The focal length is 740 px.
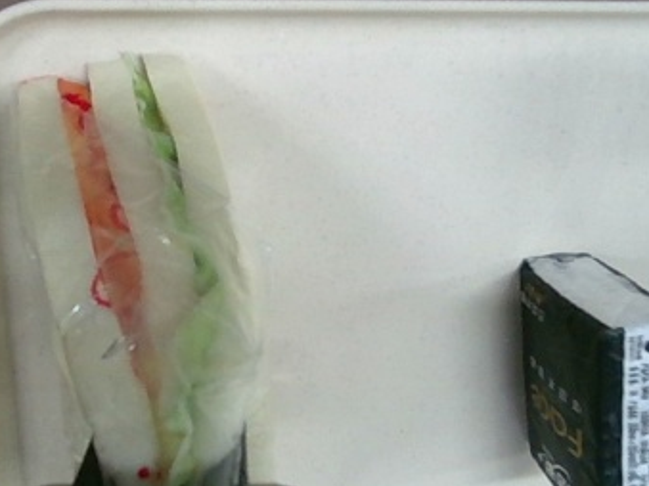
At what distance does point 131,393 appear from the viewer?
0.14 meters

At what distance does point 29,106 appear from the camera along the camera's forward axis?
7.41 inches

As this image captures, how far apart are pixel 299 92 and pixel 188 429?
0.12 meters

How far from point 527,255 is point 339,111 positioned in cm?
8.3

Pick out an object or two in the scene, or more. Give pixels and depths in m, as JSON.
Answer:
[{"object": "sandwich", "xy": [144, 312], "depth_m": 0.146}]

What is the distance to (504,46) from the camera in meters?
0.23

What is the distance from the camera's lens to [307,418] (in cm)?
26.1

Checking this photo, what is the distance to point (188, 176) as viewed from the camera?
16.6 cm

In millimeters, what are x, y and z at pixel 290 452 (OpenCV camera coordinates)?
(-13, 73, 264)

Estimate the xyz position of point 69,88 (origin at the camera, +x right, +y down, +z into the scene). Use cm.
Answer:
(-6.9, -4.2, 19.3)

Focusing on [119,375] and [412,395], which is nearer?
[119,375]

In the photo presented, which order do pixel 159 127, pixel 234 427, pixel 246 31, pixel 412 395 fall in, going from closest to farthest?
1. pixel 234 427
2. pixel 159 127
3. pixel 246 31
4. pixel 412 395

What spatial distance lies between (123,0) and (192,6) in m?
0.02

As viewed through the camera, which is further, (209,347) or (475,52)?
(475,52)

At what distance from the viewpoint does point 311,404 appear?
260 mm

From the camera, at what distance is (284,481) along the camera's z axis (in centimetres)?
26.7

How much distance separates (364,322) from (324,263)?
26mm

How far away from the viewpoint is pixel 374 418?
26.6 centimetres
